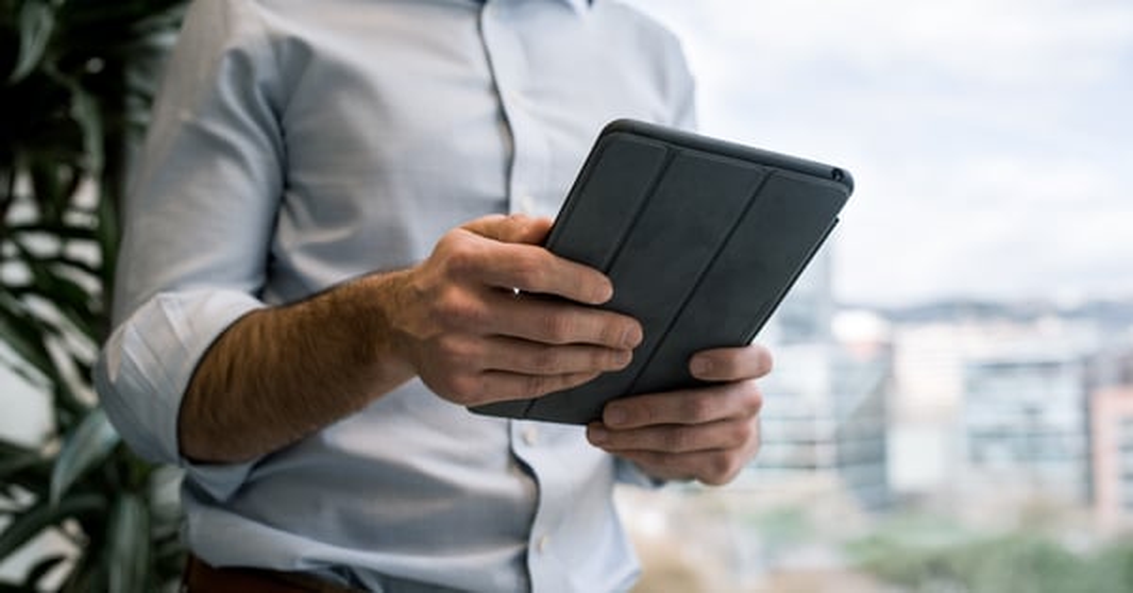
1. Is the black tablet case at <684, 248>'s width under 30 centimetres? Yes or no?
yes
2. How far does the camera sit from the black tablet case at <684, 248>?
110.7 centimetres
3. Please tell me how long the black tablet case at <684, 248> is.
24.0 centimetres
